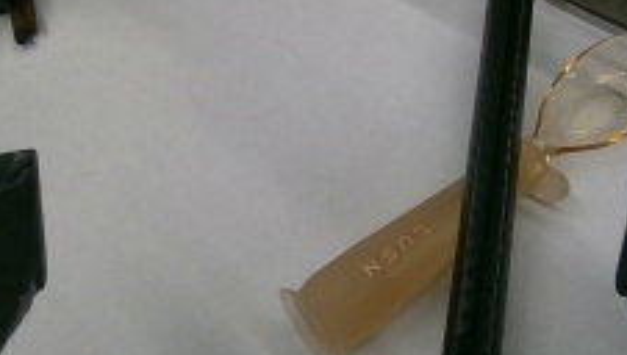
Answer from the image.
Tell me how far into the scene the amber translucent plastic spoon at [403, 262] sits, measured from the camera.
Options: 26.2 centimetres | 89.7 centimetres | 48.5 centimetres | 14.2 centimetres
14.2 centimetres
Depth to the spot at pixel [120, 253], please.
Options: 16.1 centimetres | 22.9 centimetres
16.1 centimetres
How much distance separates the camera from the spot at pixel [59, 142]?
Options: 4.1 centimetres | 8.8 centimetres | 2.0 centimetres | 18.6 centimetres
18.6 centimetres
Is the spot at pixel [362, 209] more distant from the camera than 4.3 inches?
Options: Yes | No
Yes
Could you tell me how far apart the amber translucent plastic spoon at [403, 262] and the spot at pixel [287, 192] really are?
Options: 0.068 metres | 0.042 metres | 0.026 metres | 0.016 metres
0.042 metres
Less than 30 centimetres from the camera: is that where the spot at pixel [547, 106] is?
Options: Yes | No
Yes
